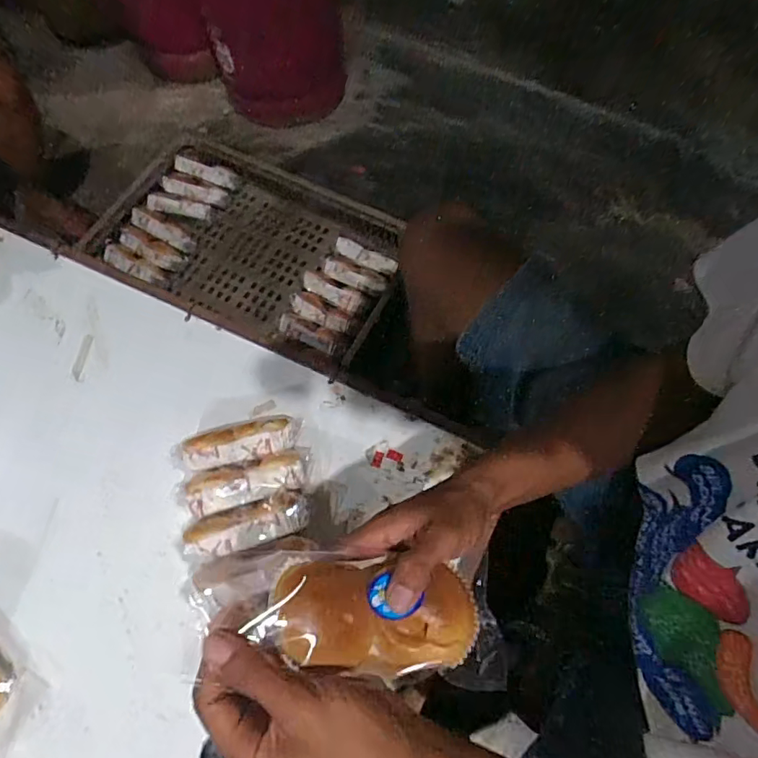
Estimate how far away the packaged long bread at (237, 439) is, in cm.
64.0
